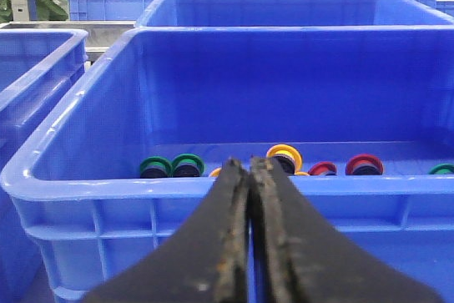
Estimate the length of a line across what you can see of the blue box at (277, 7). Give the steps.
Actual size: about 42.8 cm
Edges: (147, 7), (429, 7)
Apparent size = 429 - 147 = 282 px
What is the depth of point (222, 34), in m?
0.492
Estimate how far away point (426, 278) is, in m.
0.246
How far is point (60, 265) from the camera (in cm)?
23.2
